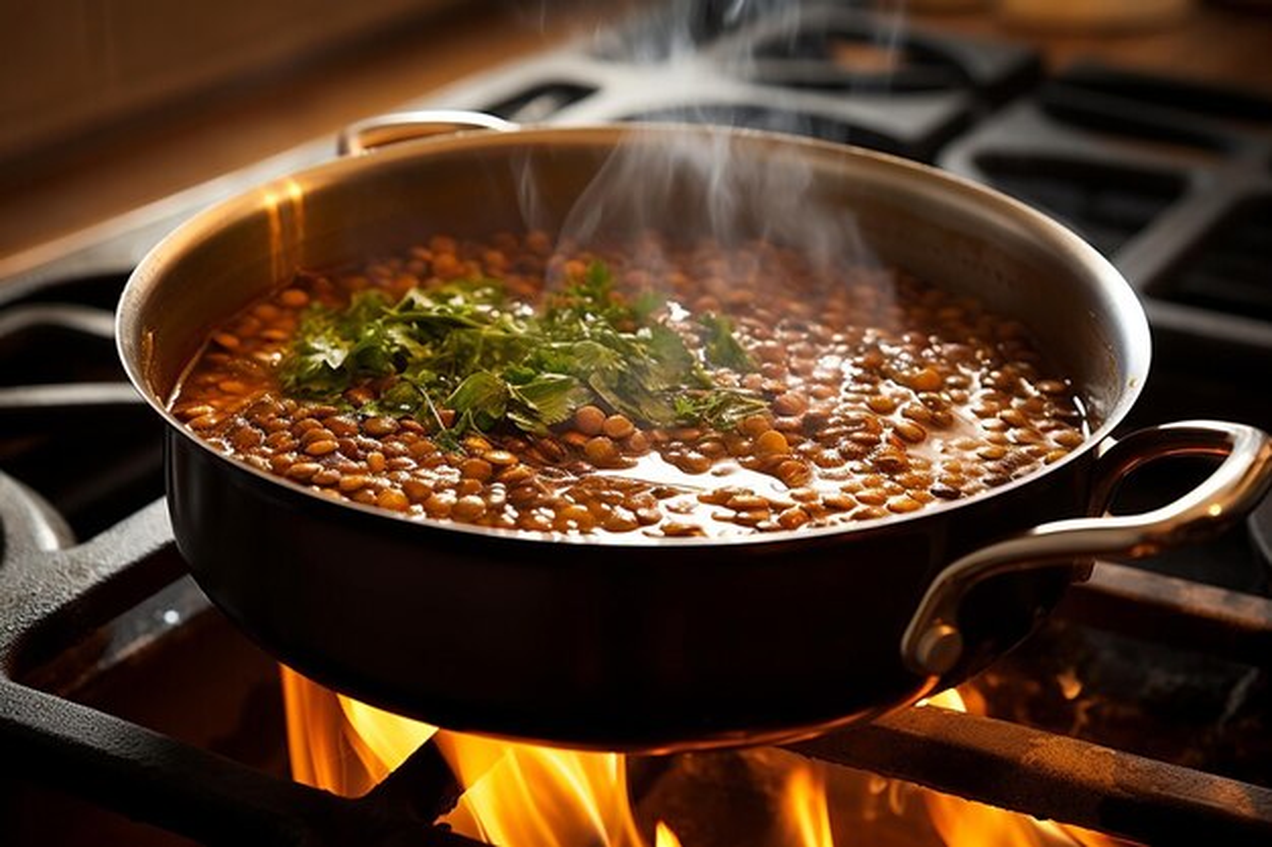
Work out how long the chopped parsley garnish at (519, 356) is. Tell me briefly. I'd guess 12.3 centimeters.
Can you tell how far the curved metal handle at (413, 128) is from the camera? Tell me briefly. Estimated at 74.2 centimeters.
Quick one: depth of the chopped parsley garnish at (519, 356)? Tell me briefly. Its depth is about 64.6 centimeters.
